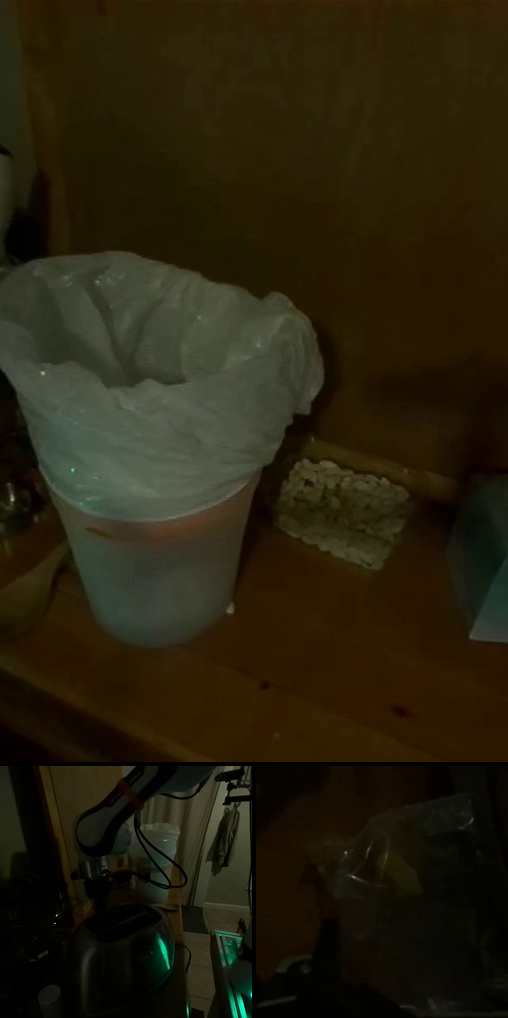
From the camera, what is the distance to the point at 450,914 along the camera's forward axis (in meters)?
0.21

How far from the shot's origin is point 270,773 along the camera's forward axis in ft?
0.59

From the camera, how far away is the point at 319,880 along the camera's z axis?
0.20 meters

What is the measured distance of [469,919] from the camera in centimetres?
20.7

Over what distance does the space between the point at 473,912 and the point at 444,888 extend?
0.02 metres

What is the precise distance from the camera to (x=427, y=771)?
0.672 feet

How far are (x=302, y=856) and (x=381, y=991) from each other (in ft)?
0.30

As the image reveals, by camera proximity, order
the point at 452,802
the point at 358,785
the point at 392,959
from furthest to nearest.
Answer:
the point at 392,959 > the point at 358,785 > the point at 452,802

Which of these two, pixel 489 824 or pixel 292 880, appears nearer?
pixel 489 824

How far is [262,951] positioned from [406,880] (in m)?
0.09

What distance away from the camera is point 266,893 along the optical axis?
192 mm

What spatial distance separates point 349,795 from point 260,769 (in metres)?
0.04

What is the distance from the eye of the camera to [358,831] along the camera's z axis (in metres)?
0.20

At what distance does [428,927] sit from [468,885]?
0.03 meters

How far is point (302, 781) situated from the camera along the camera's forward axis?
7.27 inches

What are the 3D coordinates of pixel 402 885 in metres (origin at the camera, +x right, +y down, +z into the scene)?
(0.011, -0.003, 0.197)

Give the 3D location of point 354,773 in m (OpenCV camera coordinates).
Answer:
(-0.014, -0.062, 0.192)

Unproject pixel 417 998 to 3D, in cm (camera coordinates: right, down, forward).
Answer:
(2.1, 6.3, 22.3)

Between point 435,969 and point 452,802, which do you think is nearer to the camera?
point 452,802

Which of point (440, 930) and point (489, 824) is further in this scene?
point (440, 930)

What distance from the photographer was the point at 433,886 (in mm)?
198

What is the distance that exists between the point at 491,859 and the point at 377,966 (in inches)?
3.44

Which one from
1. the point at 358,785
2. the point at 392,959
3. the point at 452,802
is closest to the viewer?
the point at 452,802
